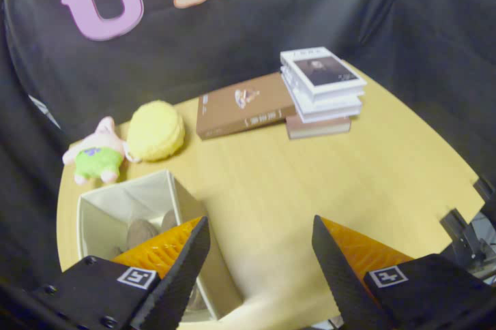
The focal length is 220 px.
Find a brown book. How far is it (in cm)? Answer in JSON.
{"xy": [251, 103], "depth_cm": 58.5}
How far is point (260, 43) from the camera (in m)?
0.792
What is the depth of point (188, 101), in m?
0.740
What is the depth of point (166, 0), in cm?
55.4
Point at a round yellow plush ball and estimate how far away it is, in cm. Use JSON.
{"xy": [157, 131], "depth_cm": 49.1}
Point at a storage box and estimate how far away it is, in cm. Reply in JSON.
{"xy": [142, 198], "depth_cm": 33.7}
